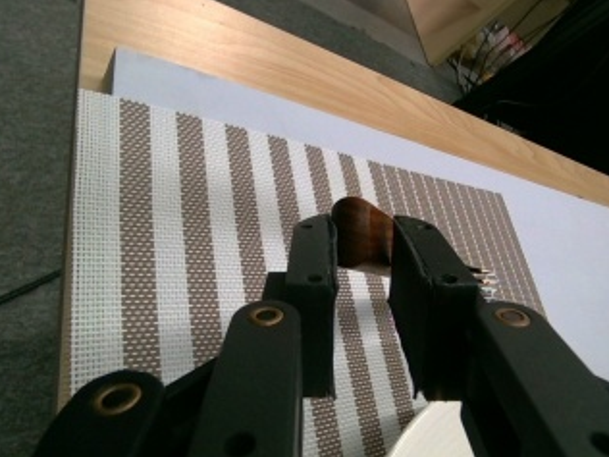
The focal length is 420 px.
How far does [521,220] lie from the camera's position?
0.337 m

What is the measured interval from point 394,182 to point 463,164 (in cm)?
9.5

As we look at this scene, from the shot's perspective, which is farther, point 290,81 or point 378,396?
point 290,81

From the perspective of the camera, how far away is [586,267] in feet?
1.248

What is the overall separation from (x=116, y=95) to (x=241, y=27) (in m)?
0.125

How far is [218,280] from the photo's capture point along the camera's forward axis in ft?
0.547

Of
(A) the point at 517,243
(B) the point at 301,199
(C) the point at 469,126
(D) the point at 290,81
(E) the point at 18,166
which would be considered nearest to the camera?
(B) the point at 301,199

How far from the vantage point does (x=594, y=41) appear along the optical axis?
130.8 centimetres

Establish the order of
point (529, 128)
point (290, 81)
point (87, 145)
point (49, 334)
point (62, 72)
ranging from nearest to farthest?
point (87, 145)
point (290, 81)
point (49, 334)
point (62, 72)
point (529, 128)

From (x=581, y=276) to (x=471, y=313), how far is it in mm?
366

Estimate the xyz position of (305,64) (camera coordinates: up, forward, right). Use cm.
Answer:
(11.5, 29.2, 0.1)

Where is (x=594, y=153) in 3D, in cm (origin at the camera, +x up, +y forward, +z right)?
(25.1, 133.9, 96.9)

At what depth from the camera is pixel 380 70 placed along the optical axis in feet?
5.627

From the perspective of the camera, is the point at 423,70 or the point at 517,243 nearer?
the point at 517,243

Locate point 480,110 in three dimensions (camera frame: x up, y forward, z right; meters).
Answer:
(0.474, 1.647, 0.711)

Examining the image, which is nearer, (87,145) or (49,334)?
(87,145)

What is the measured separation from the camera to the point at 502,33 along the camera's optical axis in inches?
86.05

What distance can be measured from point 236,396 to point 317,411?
0.126 m

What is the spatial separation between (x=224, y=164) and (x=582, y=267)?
354mm

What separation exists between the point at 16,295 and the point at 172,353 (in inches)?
29.00

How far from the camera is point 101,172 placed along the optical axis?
0.521 feet

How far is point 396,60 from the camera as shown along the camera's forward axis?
182.6 centimetres

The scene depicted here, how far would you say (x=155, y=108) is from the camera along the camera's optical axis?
0.183 meters
